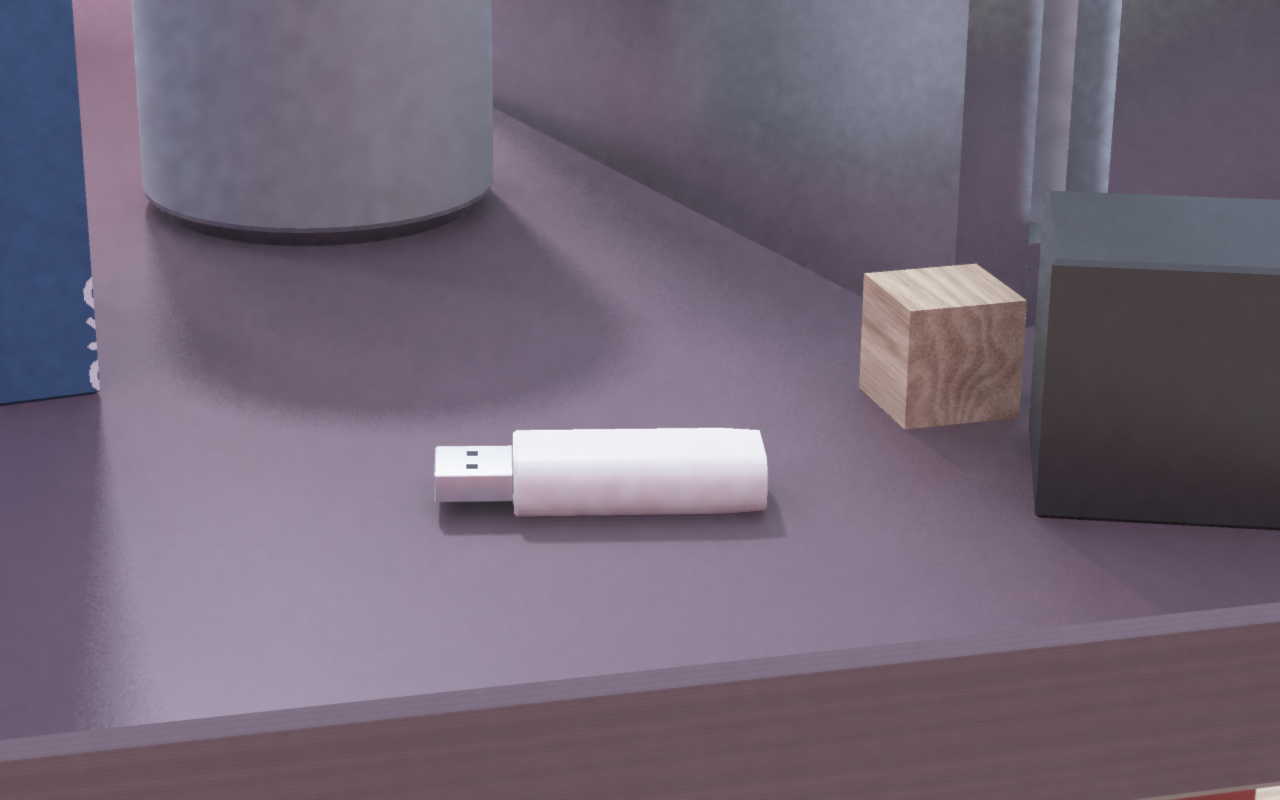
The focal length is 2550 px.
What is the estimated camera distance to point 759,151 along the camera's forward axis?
0.514 m

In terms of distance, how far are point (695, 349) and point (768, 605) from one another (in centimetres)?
10.7

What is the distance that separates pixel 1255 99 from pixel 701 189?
123 millimetres

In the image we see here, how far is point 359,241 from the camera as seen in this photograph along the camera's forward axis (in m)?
0.517

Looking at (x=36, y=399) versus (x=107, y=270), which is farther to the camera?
(x=107, y=270)

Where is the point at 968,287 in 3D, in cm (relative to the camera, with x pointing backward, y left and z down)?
(-42.8, -5.5, -1.9)

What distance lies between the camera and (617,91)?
0.564 meters

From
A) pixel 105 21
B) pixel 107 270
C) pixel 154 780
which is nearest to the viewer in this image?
pixel 154 780

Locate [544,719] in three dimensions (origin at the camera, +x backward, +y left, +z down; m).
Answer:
(-0.337, 0.013, 0.042)

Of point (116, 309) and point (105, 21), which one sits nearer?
point (116, 309)

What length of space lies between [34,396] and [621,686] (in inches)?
5.56

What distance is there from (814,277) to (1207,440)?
0.132 m

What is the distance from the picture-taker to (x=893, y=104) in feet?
1.537

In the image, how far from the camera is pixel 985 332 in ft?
1.385

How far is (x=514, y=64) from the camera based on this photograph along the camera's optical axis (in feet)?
1.995

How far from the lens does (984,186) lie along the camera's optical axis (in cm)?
45.7

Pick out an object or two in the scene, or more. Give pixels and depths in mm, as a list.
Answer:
- block (942, 345): 421 mm

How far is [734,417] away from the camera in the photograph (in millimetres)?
429
